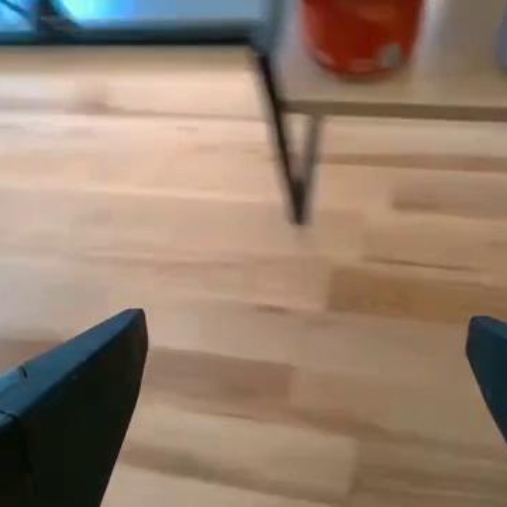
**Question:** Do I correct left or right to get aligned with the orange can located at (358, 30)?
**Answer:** Going by the photo, right.

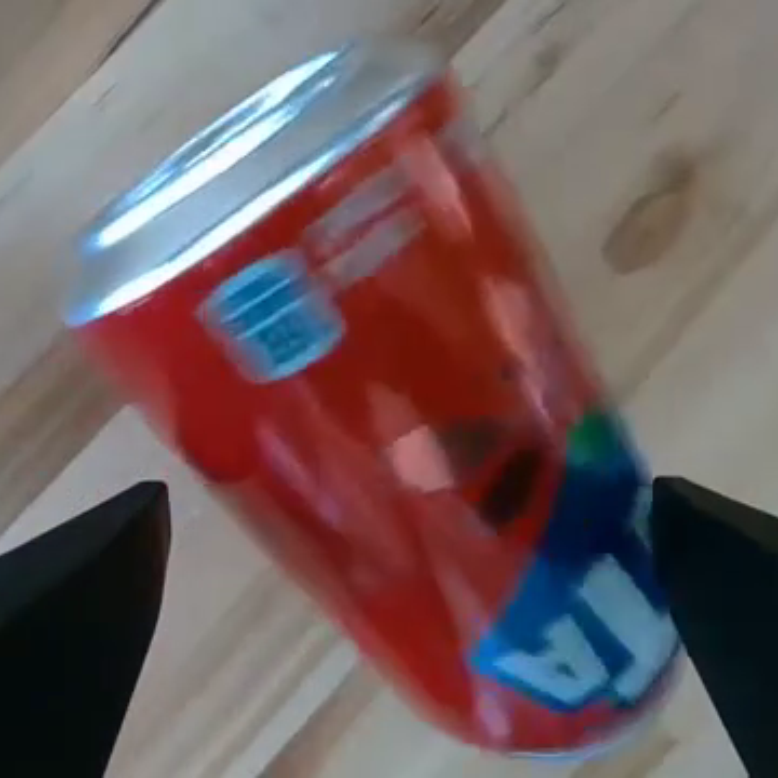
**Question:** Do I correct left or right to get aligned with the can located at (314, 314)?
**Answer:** Going by the photo, left.

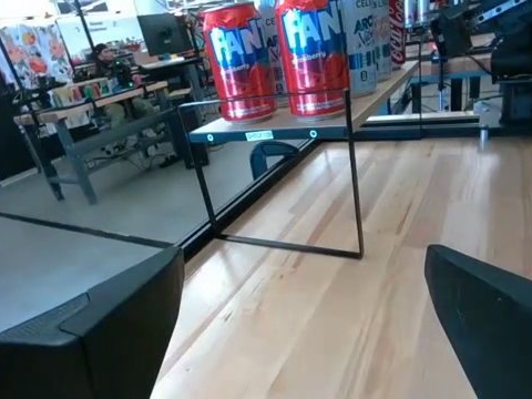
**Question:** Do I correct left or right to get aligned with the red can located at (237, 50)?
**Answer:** Going by the photo, left.

